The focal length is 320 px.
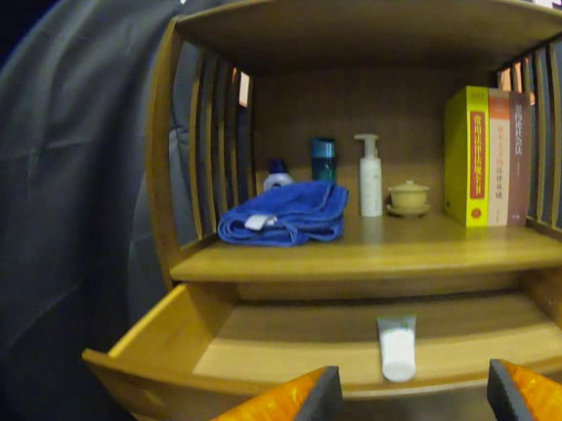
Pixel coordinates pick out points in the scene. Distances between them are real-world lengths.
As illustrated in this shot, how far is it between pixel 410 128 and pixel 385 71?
16.1 centimetres

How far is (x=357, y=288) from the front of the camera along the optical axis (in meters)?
0.488

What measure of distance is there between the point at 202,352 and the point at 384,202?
0.489 m

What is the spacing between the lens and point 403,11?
33.8cm

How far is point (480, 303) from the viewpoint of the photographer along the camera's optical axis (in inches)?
15.77

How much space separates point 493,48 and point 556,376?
0.582 metres

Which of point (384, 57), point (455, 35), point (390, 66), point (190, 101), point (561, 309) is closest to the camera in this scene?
point (561, 309)

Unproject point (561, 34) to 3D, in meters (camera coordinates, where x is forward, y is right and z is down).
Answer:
(0.265, 0.352, -0.330)

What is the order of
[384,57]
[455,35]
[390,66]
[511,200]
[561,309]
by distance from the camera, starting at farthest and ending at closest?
[390,66], [384,57], [511,200], [455,35], [561,309]

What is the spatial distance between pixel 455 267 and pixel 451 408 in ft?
0.654

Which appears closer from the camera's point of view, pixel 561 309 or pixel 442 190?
pixel 561 309

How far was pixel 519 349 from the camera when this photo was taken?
0.899 ft

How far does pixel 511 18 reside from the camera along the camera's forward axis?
278 millimetres

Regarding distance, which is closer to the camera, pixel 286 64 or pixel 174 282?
pixel 174 282

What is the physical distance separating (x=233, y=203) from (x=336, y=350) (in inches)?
14.38

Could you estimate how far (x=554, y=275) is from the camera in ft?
1.007

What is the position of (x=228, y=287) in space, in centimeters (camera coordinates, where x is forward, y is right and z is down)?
(51.8, -9.4, 13.9)

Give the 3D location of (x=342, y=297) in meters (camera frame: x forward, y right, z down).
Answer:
(0.500, 0.096, 0.163)

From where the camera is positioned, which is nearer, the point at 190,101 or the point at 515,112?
the point at 515,112

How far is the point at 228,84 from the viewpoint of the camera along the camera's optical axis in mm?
567

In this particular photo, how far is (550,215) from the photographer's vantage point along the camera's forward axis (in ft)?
1.139

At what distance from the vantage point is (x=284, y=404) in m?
0.103

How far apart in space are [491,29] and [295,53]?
344mm
